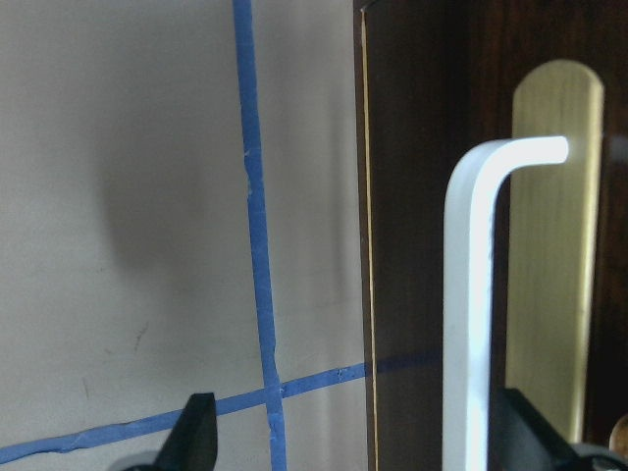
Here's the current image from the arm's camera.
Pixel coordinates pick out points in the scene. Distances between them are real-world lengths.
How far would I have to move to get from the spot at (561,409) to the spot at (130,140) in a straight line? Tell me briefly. About 21.9 cm.
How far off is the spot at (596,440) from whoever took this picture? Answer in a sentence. The camera is 12.9 cm from the spot at (596,440).
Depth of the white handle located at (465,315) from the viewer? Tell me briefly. 13.1 cm.
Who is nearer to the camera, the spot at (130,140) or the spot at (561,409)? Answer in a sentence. The spot at (561,409) sits closer.
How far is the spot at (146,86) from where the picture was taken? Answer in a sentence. I'd say 23.1 cm.
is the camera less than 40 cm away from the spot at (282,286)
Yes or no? Yes
